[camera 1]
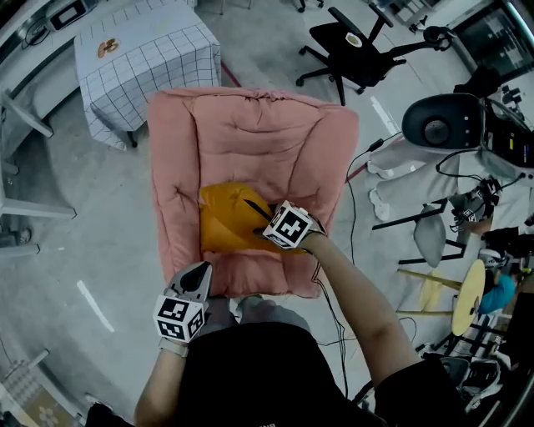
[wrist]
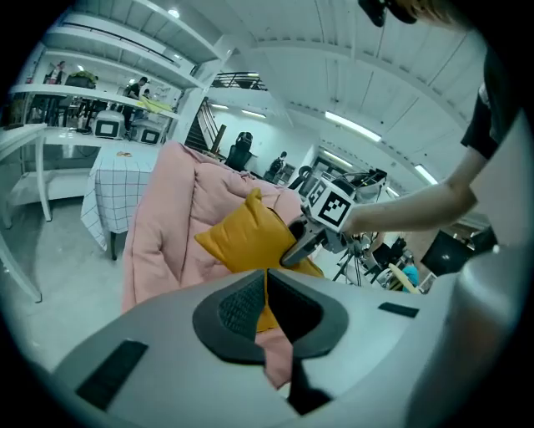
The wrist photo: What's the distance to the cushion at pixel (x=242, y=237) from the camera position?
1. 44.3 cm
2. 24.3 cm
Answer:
2. 24.3 cm
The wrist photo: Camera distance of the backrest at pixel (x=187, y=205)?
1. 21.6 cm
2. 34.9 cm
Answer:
2. 34.9 cm
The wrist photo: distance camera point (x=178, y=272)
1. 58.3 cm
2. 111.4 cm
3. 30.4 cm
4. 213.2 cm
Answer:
3. 30.4 cm
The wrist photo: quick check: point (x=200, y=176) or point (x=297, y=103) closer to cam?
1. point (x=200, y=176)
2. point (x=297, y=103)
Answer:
1. point (x=200, y=176)
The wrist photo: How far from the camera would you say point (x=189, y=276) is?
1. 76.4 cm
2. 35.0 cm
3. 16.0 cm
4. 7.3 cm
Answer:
2. 35.0 cm
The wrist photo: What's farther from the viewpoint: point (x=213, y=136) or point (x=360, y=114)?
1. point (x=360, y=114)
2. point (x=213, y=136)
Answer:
2. point (x=213, y=136)
